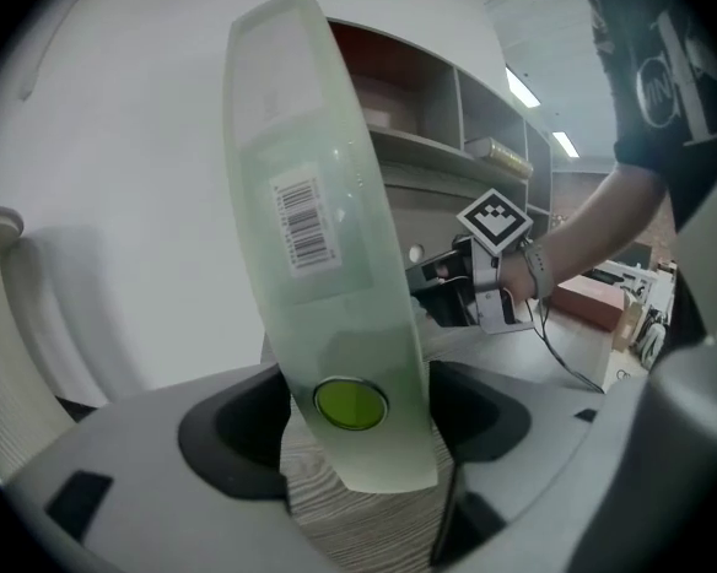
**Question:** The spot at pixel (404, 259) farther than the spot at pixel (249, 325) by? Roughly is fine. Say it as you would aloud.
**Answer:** nine centimetres

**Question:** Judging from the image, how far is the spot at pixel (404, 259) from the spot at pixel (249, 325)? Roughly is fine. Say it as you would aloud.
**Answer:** forty-one centimetres

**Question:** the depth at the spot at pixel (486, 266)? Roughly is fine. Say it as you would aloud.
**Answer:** seventeen centimetres

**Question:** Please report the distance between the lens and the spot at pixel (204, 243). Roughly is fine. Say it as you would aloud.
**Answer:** thirty centimetres

